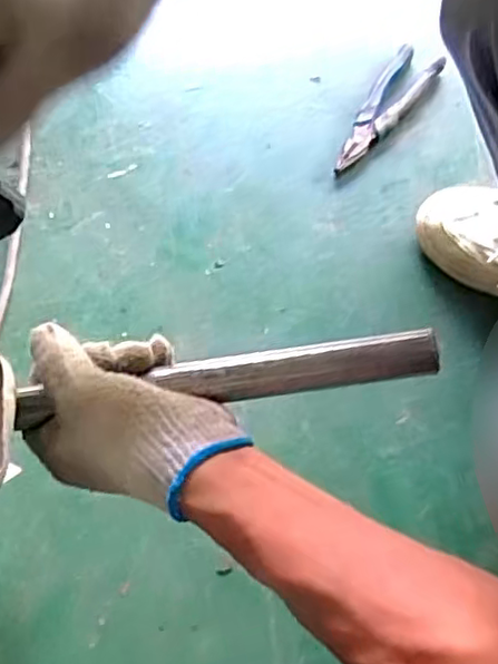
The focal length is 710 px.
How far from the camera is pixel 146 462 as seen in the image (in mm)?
363

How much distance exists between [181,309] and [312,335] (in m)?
0.14

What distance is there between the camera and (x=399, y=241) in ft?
2.46

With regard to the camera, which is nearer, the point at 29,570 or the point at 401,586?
the point at 401,586

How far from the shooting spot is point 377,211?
2.522ft

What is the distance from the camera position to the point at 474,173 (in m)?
0.80

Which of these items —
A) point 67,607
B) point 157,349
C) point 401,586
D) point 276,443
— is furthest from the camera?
point 276,443

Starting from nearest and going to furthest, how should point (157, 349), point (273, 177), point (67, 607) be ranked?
1. point (157, 349)
2. point (67, 607)
3. point (273, 177)

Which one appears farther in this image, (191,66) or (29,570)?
(191,66)

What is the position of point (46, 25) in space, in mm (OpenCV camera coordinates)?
(-92, -139, 326)

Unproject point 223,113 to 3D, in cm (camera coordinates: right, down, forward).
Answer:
(-3.0, -25.2, 82.7)

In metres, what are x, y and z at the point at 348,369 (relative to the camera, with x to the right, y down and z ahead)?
(0.056, 0.021, 0.404)

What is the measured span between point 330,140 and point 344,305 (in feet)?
0.68

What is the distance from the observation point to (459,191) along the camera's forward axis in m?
0.72

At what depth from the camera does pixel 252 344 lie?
0.71 meters

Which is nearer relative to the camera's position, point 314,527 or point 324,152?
point 314,527

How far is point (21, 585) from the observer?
0.61 m

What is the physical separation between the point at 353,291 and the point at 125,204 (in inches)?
10.49

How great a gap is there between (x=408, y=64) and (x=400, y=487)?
1.600 feet

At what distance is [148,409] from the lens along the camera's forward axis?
36.9 centimetres

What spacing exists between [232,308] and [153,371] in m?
0.32

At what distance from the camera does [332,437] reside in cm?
66.8

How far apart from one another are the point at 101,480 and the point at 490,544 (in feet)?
1.20
